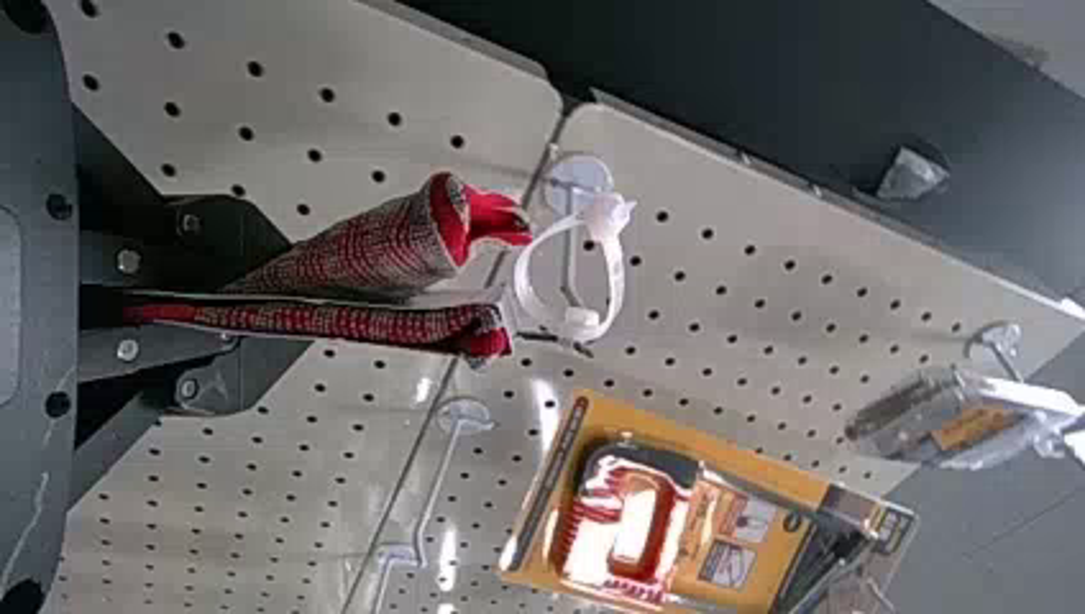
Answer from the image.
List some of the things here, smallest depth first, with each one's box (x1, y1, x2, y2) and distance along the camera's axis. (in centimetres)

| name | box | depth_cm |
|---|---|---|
| metal pegboard hook | [371, 399, 496, 611] | 35.7 |
| metal pegboard hook | [965, 322, 1024, 381] | 36.6 |

